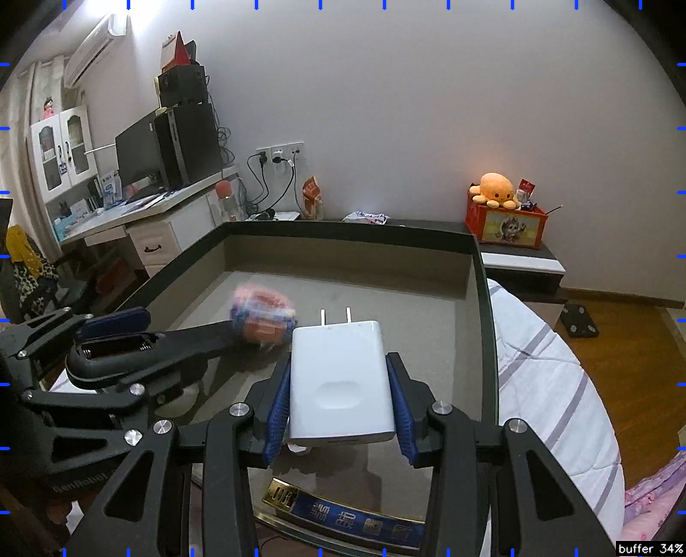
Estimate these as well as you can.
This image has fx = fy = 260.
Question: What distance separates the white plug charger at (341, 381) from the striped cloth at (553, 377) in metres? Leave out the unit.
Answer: 0.165

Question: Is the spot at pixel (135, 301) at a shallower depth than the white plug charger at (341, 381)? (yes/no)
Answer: No.

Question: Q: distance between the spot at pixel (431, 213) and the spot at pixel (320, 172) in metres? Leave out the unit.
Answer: 0.532

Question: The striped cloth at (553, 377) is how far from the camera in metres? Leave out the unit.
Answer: 0.138

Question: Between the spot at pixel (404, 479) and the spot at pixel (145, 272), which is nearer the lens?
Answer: spot at pixel (404, 479)

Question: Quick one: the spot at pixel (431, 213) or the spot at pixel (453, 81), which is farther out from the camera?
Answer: spot at pixel (431, 213)

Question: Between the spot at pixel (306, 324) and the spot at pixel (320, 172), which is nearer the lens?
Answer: spot at pixel (306, 324)

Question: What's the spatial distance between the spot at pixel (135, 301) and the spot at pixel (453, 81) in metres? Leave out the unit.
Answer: 1.189

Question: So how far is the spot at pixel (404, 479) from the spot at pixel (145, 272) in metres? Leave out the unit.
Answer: 2.426

